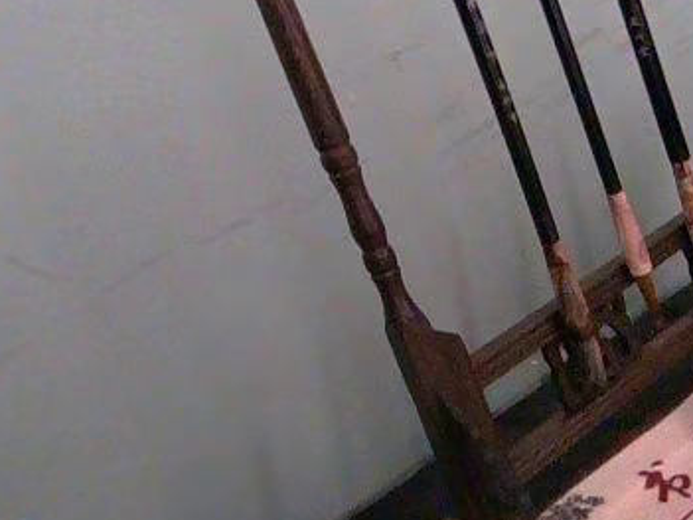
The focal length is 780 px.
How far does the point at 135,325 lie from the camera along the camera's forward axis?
1.186 ft

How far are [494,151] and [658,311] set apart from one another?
143 millimetres

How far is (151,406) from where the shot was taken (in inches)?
14.60

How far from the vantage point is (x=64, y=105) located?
33.5cm

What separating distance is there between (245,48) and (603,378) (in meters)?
0.214

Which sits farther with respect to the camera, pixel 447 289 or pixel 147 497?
pixel 447 289

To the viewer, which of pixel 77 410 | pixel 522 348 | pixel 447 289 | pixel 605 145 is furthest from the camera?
pixel 447 289

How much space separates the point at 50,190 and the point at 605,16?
12.58 inches

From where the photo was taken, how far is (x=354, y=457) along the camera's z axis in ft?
1.363

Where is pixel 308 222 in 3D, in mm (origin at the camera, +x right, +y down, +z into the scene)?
(-19, -19, 388)

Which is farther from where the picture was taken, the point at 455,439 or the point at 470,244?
the point at 470,244

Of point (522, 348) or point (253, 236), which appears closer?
point (522, 348)

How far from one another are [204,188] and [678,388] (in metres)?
0.232

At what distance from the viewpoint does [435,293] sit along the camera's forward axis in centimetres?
42.7

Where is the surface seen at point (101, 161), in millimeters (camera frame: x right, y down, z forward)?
(-111, -45, 345)

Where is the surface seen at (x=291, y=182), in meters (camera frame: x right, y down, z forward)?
(-0.027, -0.038, 0.382)

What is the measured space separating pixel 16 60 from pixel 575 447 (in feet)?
0.956

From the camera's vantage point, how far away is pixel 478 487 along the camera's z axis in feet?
0.855

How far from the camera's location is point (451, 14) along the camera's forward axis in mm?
409

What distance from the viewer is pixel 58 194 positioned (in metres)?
0.339

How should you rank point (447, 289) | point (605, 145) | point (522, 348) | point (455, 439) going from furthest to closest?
1. point (447, 289)
2. point (605, 145)
3. point (522, 348)
4. point (455, 439)

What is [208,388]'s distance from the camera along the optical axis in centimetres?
38.1

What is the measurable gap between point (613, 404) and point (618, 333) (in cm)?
2.7
